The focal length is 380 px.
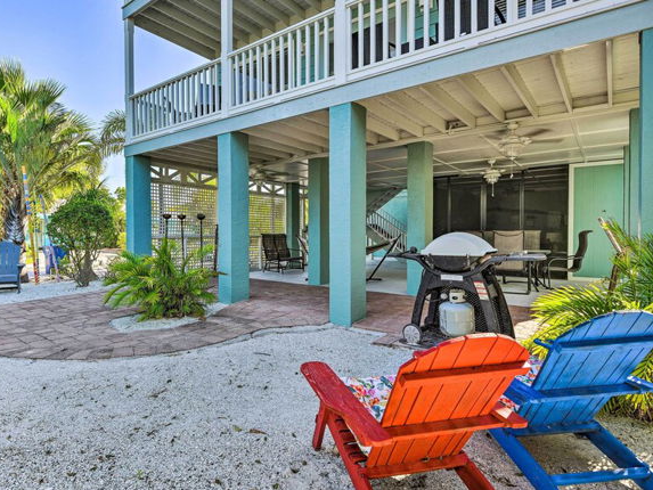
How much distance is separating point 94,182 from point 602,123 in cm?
1358

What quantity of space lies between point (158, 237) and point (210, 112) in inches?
138

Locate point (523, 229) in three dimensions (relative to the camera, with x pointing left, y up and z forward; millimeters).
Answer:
(-5029, 402, 10419)

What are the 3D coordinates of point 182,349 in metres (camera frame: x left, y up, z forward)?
(1.38, -0.99, 3.50)

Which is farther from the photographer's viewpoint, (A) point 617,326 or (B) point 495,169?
(B) point 495,169

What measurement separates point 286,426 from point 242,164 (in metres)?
4.33

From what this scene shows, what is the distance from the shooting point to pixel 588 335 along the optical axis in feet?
5.44

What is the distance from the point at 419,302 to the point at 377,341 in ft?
2.45

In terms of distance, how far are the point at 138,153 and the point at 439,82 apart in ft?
18.2

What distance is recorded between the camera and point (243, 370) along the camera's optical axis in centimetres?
308

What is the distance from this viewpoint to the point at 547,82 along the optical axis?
15.0ft

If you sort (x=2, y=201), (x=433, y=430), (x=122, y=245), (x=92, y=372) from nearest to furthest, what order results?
(x=433, y=430) < (x=92, y=372) < (x=2, y=201) < (x=122, y=245)

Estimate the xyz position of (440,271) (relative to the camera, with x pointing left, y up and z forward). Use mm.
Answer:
(-945, -226, 3340)

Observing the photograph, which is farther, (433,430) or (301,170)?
(301,170)

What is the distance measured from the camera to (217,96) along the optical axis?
5713 mm

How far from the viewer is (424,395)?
1.39 metres

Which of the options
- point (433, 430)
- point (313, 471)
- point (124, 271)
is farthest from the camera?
point (124, 271)

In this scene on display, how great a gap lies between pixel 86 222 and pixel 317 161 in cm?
464

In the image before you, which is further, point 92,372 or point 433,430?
point 92,372

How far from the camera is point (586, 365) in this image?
1.73 meters

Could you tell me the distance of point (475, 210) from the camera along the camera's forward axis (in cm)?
1118

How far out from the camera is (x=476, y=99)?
473cm

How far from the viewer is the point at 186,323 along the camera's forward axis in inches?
176
